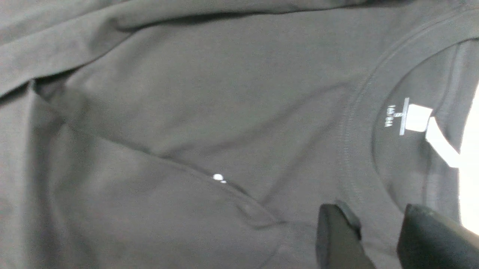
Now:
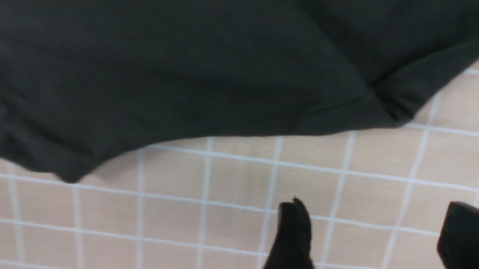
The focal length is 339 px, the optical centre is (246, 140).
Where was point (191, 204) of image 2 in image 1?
out of view
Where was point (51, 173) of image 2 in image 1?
out of view
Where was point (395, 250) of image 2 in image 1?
out of view
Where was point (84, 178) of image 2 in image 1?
out of view
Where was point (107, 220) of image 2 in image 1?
out of view
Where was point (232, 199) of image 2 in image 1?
out of view
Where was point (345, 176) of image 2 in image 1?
out of view
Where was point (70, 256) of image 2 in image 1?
out of view
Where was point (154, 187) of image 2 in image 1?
out of view
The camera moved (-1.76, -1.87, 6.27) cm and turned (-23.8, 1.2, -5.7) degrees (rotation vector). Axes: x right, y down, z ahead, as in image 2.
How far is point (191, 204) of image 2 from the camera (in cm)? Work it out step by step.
In image 1: out of view, so can't triangulate
Estimated depth ~ 25.5 cm
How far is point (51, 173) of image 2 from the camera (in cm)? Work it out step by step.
In image 1: out of view, so can't triangulate
Estimated depth ~ 25.1 cm
